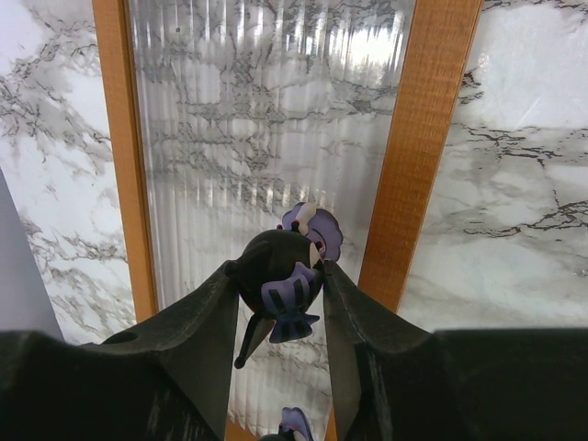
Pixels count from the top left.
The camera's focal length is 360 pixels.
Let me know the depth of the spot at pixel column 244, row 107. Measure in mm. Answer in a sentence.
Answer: The spot at pixel column 244, row 107 has a depth from the camera of 190 millimetres.
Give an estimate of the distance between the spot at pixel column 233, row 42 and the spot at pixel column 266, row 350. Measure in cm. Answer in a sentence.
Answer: Measured point to point, the spot at pixel column 233, row 42 and the spot at pixel column 266, row 350 are 19.4 centimetres apart.
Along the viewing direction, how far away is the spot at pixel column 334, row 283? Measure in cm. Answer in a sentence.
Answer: Seen from the camera, the spot at pixel column 334, row 283 lies at a depth of 11.5 centimetres.
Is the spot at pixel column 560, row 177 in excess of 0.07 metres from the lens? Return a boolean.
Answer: true
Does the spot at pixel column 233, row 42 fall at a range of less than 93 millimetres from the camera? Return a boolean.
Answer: false
